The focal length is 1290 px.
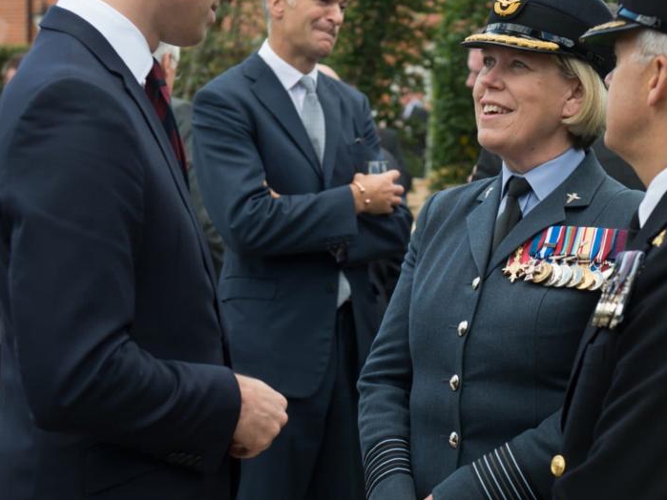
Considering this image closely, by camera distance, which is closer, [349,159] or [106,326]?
[106,326]

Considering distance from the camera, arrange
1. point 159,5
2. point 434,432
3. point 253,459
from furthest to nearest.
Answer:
point 253,459
point 434,432
point 159,5

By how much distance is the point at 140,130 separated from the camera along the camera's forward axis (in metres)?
2.27

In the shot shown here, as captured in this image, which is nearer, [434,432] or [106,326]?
[106,326]

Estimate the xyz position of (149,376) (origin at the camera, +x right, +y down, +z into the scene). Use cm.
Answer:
(-30, 21, 216)

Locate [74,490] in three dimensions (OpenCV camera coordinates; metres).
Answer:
(-0.44, 0.41, 2.23)

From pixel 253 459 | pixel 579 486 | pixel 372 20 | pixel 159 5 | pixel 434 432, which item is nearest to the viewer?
pixel 579 486

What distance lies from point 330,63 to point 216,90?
4.02 meters

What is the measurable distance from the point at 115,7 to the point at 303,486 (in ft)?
7.48

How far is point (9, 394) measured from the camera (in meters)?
2.34

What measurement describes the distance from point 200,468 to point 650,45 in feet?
3.51

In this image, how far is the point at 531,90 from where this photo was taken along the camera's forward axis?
9.70 ft

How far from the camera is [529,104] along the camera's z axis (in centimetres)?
295

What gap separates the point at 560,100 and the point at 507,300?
0.50 metres

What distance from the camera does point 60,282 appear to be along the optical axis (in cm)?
211

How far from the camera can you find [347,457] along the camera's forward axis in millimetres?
4423

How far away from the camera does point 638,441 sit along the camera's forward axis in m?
1.88

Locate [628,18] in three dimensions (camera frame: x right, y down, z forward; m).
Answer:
(0.49, -0.39, 2.12)

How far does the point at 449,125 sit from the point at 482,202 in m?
7.44

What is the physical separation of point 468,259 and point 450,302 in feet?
0.40

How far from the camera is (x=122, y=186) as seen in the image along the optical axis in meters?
2.17

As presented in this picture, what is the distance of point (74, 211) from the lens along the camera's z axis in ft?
6.94

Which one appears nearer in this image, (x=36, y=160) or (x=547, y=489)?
(x=36, y=160)
